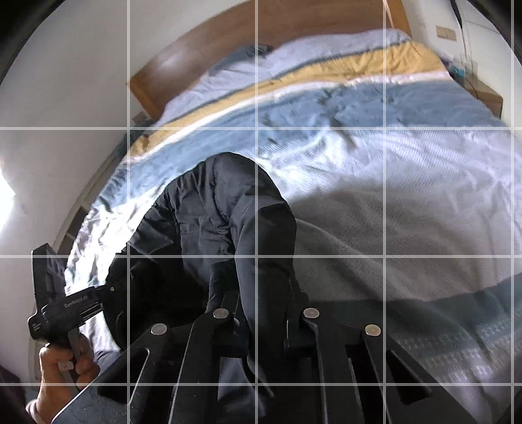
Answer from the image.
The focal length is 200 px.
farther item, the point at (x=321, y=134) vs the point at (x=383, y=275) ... point at (x=321, y=134)
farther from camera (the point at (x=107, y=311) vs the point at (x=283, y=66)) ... point at (x=283, y=66)
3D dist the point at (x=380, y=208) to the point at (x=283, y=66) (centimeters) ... 76.0
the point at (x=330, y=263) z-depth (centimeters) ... 21.4
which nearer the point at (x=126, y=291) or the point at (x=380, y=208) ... point at (x=126, y=291)
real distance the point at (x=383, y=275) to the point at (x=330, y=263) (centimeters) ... 6.2
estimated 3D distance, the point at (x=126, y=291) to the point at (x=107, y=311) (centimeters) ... 3.4
